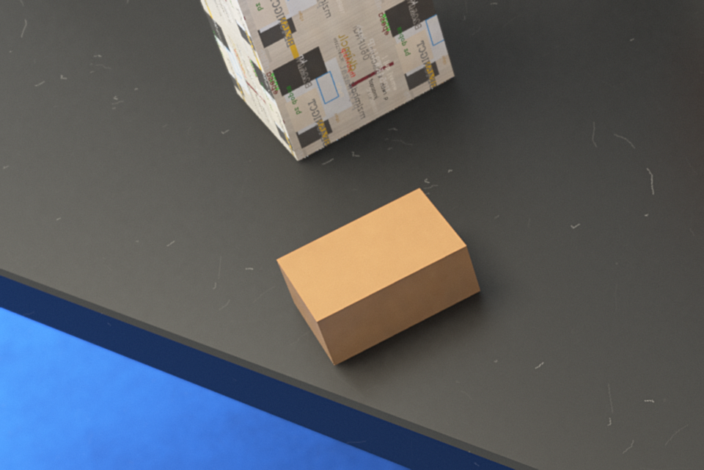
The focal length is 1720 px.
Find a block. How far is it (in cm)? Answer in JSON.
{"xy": [378, 275], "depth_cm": 63.4}
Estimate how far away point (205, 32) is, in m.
0.83
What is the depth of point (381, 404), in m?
0.62
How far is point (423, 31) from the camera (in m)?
0.73
